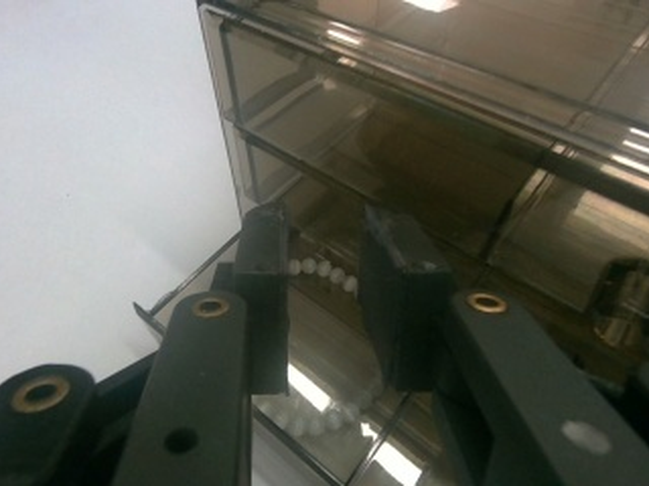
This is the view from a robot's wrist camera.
Depth to point (506, 201), please. Answer in centimetres.
8 cm
How distant is point (161, 203) from point (57, 262)? Answer in centimetres.
5 cm
Nearer to camera: point (453, 221), or point (165, 118)?
Point (453, 221)
What's the distance to point (161, 203) from the camera position? Answer in centimetres.
20 cm
Does point (416, 116) appear closer to the camera than point (57, 262) in this picture?
Yes
Does point (120, 27) lie beyond 20 cm of the camera?
Yes
How far apart, point to point, are point (506, 201) and point (120, 27)? Answer in centimetres.
31 cm
